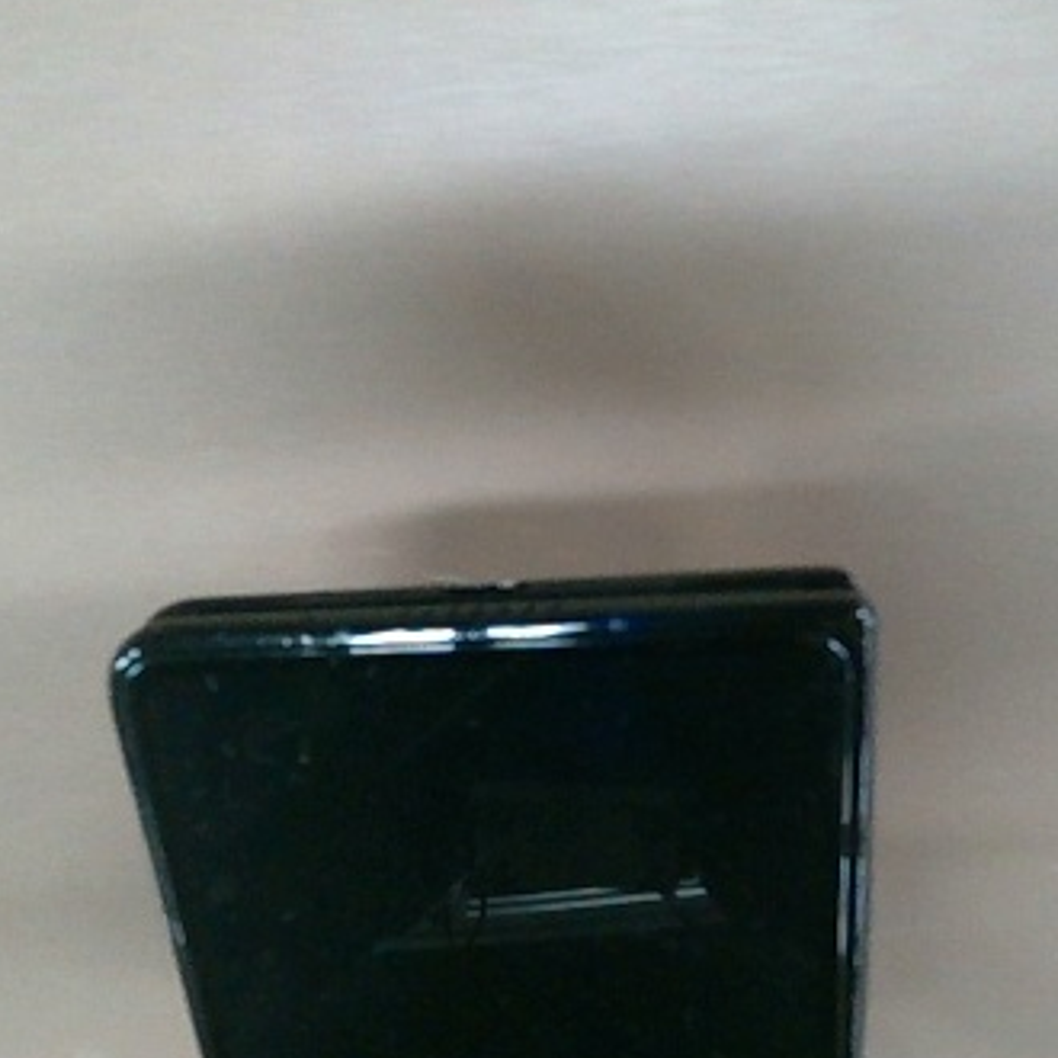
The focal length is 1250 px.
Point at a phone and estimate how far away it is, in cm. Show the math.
Position in the image: (511, 848)
Opposite edges: (190, 1005), (857, 1005)
Apparent size = 857 - 190 = 667 px
True size ~ 7.0 cm
Depth = focal length * true size / apparent size = 1250 * 7.0 / 667 = 13.1 cm
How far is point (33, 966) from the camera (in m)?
0.216
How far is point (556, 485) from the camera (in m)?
0.183
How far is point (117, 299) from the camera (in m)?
0.174
